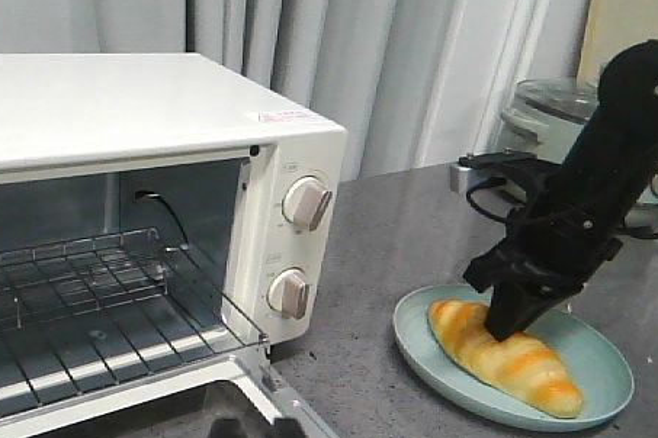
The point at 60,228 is 2.3 in above the work surface.
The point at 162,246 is 2.4 in above the work surface.
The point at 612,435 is 0.0 in above the work surface.
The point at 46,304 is 1.4 in above the work surface.
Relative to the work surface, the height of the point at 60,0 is 8.7 in.
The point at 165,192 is 4.3 in above the work surface.
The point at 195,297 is 1.7 in above the work surface.
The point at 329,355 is 0.0 in above the work surface.
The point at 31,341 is 1.5 in above the work surface.
